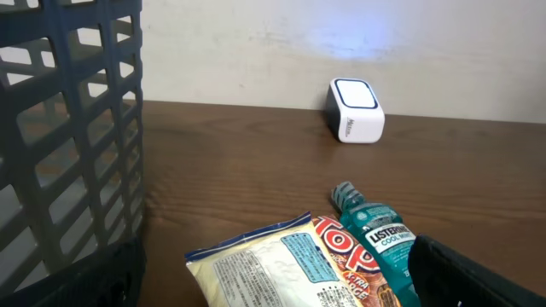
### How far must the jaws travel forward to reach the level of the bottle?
roughly 14.1cm

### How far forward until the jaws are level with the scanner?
roughly 39.6cm

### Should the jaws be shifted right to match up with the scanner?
yes

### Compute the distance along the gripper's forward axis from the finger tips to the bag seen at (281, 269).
roughly 9.0cm

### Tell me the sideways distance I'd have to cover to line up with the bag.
right by 0.5cm

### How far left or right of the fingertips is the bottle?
right by 10.2cm

